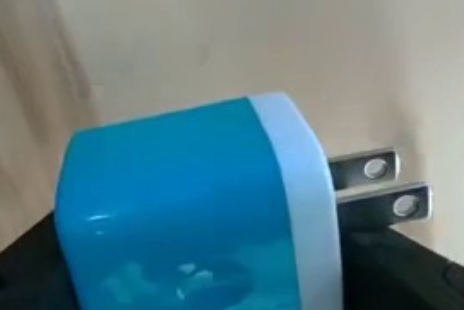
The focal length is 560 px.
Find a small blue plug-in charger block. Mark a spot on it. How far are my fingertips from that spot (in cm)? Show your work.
Where the fingertips would meet: at (210, 224), depth ≈ 10.9 cm
Small blue plug-in charger block: at (199, 213), depth ≈ 8.1 cm
Forward = object depth - fingertip depth = 8.1 - 10.9 = -2.8 cm
Right of the fingertips ≈ -0.4 cm
Down from the fingertips ≈ -0.6 cm
Straight-line distance = sqrt(forward^2 + right^2 + down^2) = sqrt((-2.8)^2 + (-0.4)^2 + (-0.6)^2) = 2.9 cm
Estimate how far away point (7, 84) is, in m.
0.131
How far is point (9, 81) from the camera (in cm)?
13.1
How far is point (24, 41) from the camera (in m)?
0.128
